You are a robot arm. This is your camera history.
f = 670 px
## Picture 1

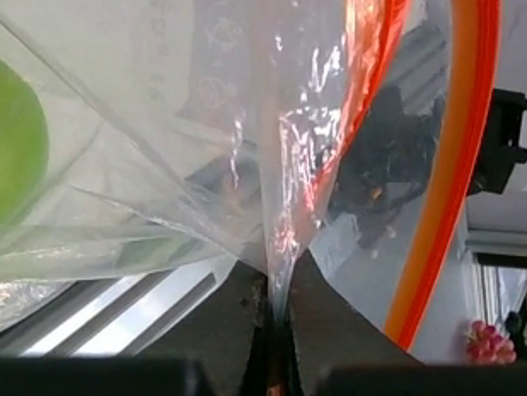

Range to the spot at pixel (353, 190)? 24 inches
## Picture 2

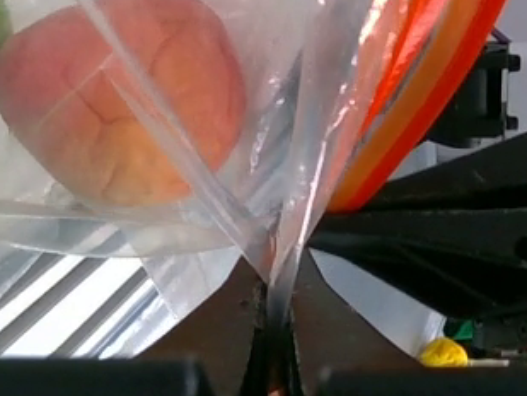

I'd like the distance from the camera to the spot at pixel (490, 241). 7 inches
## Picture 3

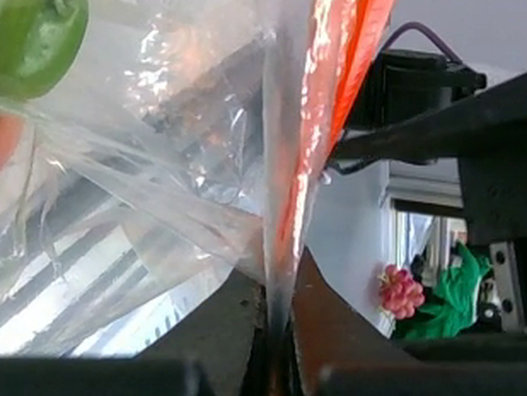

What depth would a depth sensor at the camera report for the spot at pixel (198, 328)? 4 inches
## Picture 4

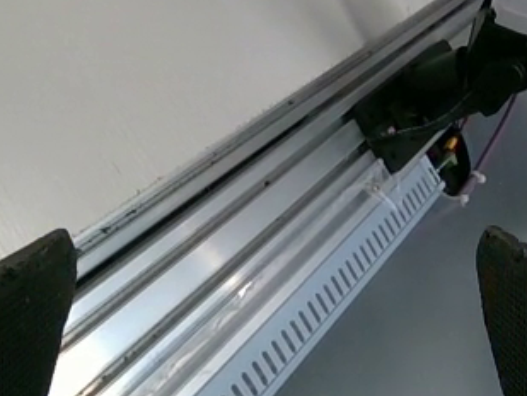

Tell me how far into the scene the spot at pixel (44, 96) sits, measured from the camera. 15 inches
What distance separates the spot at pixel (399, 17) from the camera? 26 inches
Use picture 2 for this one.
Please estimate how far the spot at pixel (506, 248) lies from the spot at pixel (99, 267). 9 inches
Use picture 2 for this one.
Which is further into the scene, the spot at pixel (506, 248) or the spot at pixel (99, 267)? the spot at pixel (99, 267)
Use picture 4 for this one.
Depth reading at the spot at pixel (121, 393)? 15 inches
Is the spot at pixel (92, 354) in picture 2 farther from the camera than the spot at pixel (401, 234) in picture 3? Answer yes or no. no
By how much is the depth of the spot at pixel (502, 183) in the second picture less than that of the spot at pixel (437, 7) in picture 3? 24 inches
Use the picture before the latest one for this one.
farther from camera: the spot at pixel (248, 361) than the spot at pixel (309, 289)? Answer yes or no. no
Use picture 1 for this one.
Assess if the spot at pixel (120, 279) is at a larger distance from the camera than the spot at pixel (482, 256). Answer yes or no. no
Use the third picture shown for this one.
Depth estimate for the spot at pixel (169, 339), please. 4 inches
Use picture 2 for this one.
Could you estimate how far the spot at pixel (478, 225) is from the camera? 7 inches
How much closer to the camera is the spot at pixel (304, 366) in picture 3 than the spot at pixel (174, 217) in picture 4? 14 inches
